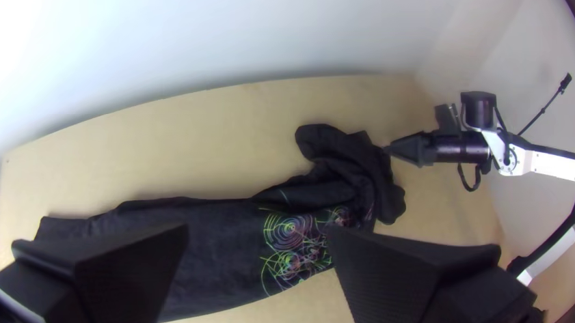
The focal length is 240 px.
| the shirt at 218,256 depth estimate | 25.6cm |
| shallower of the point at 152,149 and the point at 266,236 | the point at 266,236 |
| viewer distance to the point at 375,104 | 56.3cm |
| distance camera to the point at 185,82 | 51.6cm |
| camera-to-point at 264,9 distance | 44.4cm |
